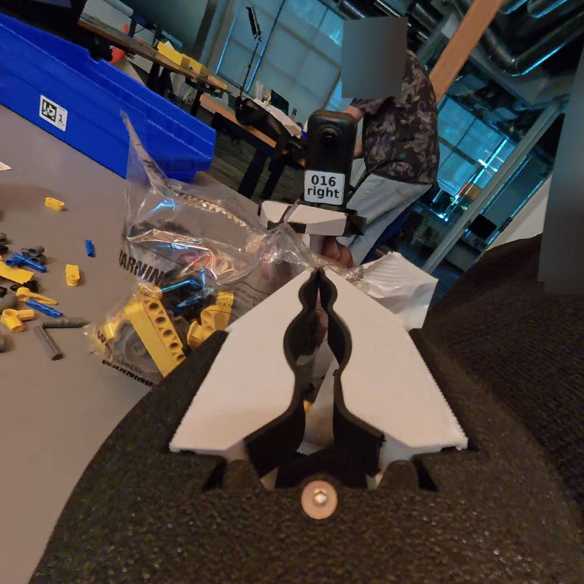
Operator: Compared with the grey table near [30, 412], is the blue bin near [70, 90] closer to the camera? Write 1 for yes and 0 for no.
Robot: 0
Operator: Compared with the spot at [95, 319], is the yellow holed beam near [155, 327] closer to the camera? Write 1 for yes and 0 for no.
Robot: 1
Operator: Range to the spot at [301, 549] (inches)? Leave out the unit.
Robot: 1.8
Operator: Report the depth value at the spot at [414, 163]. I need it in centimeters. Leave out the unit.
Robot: 156.6
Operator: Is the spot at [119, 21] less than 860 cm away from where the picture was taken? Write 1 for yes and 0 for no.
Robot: 1
